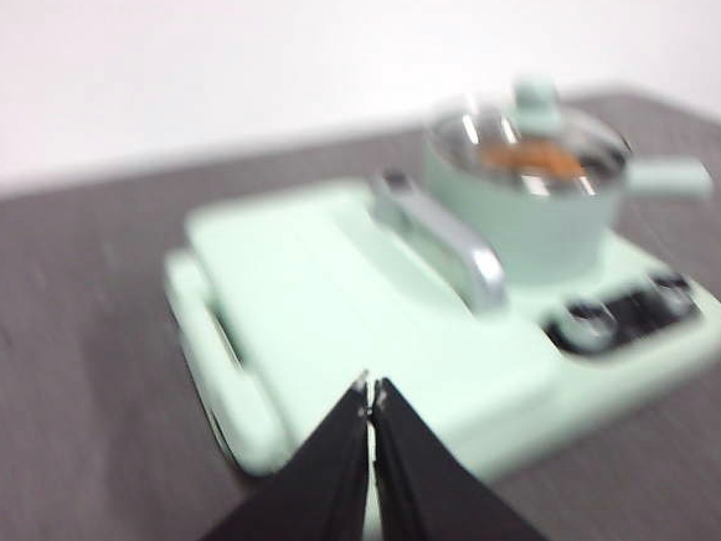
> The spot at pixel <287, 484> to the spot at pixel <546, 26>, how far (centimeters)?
They're about 98.8 centimetres apart.
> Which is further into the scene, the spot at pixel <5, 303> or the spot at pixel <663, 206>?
The spot at pixel <663, 206> is the farther one.
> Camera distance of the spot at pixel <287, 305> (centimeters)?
The camera is 35.2 centimetres from the spot at pixel <287, 305>.
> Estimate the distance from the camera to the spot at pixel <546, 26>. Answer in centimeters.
Close to 91.4 centimetres.
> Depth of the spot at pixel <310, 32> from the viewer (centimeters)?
I'd estimate 72.7 centimetres.
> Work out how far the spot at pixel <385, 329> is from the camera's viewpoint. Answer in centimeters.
The depth is 33.6 centimetres.
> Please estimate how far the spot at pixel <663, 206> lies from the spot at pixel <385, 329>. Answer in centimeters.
Best guess: 49.6 centimetres.
